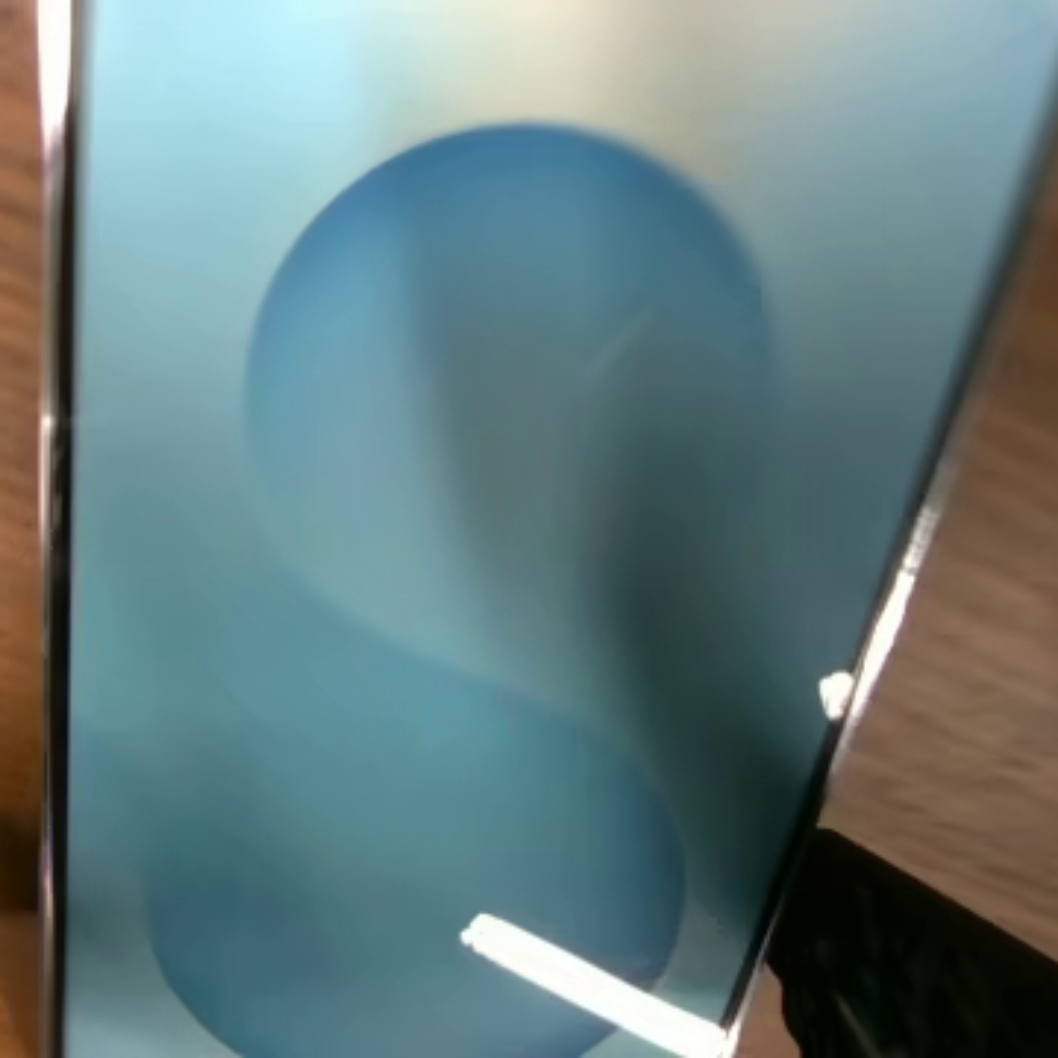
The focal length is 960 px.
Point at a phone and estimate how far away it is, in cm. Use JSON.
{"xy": [524, 268], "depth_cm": 7.3}
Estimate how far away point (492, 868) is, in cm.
9.4
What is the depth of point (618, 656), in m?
0.09
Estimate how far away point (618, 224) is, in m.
0.07
